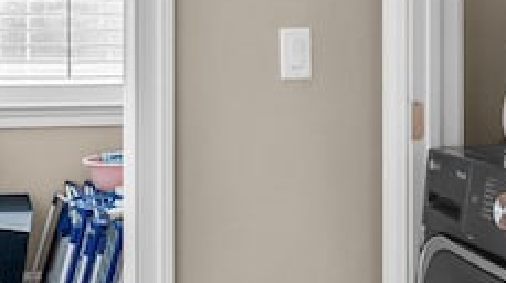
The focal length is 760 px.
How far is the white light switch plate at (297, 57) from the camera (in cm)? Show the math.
Edges: (294, 27), (295, 81)
Real size ≈ 11.9 cm
Size in pixels = √((295 − 294)² + (81 − 27)²) = 54 px
Distance from the camera = focal length × real size / size in pixels = 760 × 11.9 / 54 = 167.5 cm
